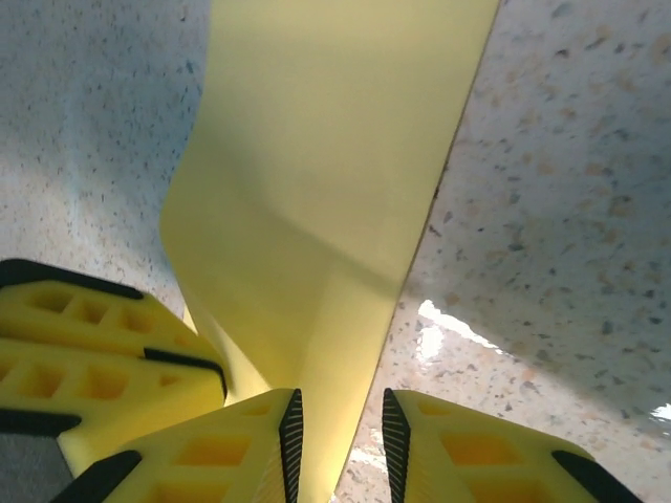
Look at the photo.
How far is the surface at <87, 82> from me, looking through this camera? about 7.6 inches
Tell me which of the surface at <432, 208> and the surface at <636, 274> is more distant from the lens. the surface at <432, 208>
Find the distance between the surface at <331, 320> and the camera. about 5.4 inches
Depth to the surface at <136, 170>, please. about 7.3 inches
